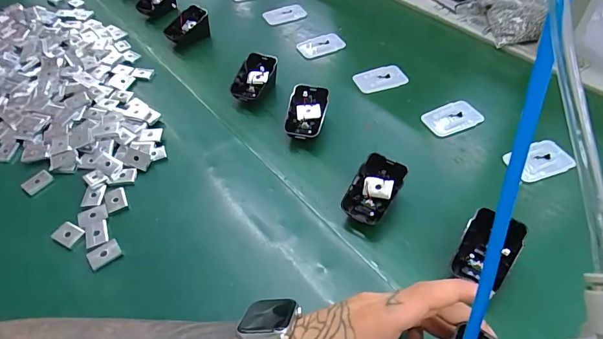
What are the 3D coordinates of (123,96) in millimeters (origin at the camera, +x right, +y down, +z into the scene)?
(-236, -98, 523)

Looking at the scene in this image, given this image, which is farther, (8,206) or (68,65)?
(68,65)

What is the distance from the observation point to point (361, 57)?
1.978 ft

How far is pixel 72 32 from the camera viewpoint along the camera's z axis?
2.021 ft

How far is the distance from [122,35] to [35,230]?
1.110 ft

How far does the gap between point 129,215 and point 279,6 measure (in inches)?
17.33

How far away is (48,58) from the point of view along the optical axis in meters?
0.573

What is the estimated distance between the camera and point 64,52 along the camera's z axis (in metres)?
0.584

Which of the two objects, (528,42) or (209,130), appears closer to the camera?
(209,130)

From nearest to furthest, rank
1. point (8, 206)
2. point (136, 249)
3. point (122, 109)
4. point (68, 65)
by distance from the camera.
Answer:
point (136, 249) → point (8, 206) → point (122, 109) → point (68, 65)

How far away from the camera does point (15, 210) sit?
0.417 m

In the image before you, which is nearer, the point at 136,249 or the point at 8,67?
the point at 136,249

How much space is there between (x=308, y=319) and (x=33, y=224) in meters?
0.309

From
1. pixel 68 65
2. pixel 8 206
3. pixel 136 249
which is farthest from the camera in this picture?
pixel 68 65

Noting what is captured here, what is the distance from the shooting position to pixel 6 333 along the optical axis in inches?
10.19

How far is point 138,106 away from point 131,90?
0.195 ft

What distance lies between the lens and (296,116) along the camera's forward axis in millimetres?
471

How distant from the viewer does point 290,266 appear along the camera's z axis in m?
0.365

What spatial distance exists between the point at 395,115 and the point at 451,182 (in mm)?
110

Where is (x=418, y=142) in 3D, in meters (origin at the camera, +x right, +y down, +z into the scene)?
(0.139, -0.032, 0.467)

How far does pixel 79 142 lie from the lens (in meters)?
0.458

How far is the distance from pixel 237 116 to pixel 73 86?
0.224 m

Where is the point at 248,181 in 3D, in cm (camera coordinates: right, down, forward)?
(-5.7, 1.3, 42.2)
